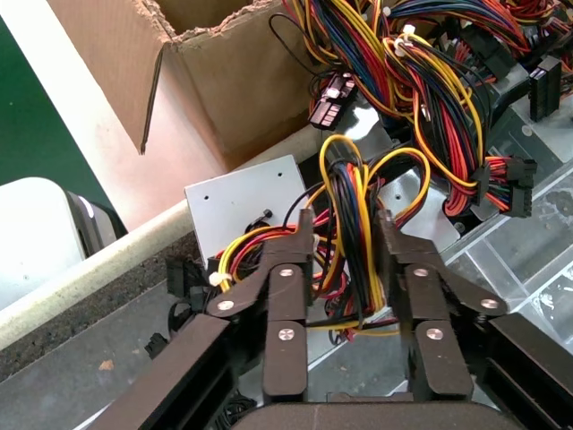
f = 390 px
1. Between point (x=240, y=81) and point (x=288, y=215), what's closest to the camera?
Point (x=288, y=215).
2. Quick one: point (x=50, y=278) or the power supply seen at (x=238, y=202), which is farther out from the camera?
Point (x=50, y=278).
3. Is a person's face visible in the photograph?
No, there is no person's face visible in the photograph.
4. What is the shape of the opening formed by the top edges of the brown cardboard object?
The cardboard object is box-shaped with an angular, corner-edged opening.
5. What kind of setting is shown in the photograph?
The setting appears to be a work area with bundled cables and metal units gathered in a grey container.
